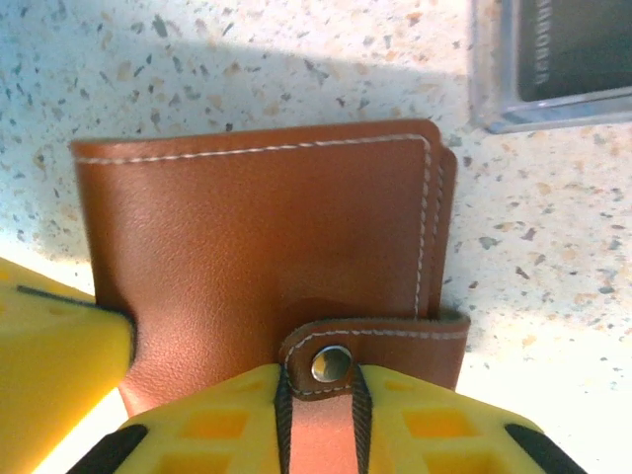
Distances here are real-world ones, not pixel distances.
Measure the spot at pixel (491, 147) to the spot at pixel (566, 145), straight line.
Roughly 1.7 cm.
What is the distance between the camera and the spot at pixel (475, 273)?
Roughly 10.0 cm.
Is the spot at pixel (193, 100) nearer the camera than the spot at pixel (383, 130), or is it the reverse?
The spot at pixel (383, 130).
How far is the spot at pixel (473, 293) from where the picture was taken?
Roughly 10.1 cm.
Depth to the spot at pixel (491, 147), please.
Roughly 9.1 cm.
